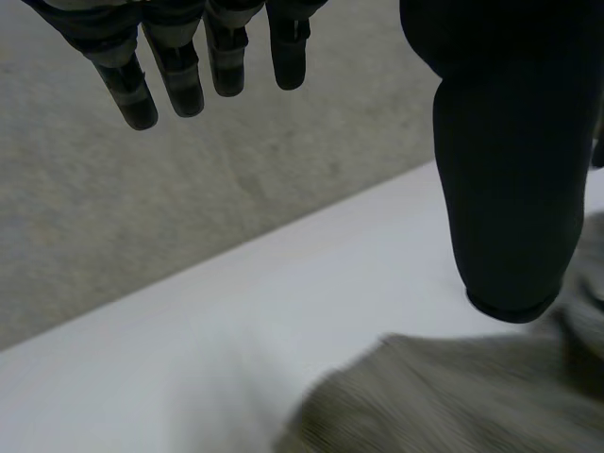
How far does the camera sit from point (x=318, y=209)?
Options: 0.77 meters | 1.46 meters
0.77 meters
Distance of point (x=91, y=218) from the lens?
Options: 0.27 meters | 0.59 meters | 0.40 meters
0.59 meters
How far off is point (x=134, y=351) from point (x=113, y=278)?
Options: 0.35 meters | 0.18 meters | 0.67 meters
0.18 meters
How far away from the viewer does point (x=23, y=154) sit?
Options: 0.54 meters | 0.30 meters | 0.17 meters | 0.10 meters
0.54 meters
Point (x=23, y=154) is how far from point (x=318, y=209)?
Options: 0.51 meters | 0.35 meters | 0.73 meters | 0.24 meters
0.51 meters
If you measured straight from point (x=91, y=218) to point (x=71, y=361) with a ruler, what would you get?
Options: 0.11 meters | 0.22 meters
0.22 meters
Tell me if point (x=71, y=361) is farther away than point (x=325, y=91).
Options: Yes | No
No
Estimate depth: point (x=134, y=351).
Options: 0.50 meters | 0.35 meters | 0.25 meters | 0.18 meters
0.50 meters
